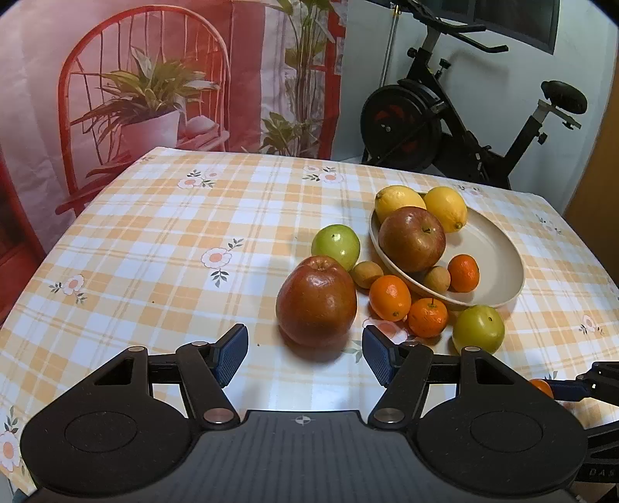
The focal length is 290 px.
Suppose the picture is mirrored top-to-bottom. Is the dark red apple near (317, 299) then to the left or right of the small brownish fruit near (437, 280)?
Left
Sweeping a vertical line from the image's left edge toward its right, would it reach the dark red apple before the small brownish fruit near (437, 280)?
Yes
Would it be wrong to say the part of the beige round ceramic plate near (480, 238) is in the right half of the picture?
No
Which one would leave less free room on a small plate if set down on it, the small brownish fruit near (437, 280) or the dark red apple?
The dark red apple
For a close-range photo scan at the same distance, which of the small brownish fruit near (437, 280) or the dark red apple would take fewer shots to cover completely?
The small brownish fruit
